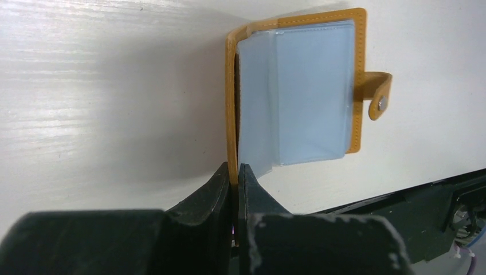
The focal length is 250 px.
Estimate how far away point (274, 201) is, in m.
0.088
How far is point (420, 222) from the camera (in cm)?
32.6
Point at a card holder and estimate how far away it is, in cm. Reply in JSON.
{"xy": [299, 83], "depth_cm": 16.8}
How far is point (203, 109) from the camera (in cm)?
16.2
